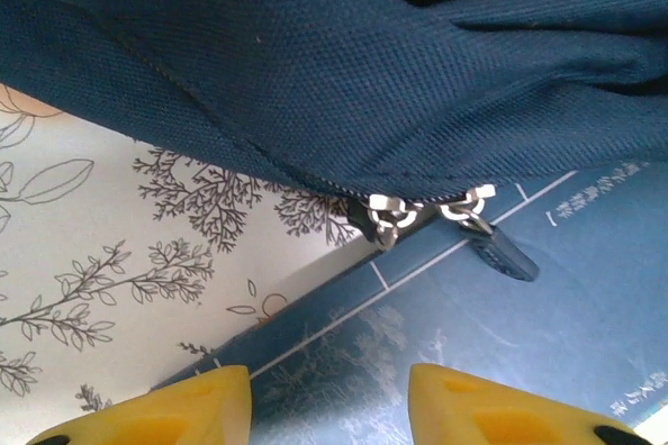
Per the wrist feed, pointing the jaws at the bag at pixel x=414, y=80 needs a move up.
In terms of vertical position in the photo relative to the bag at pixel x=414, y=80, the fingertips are further down.
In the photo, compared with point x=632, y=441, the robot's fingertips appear higher.
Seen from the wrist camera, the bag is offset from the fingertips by 13 millimeters to the right.
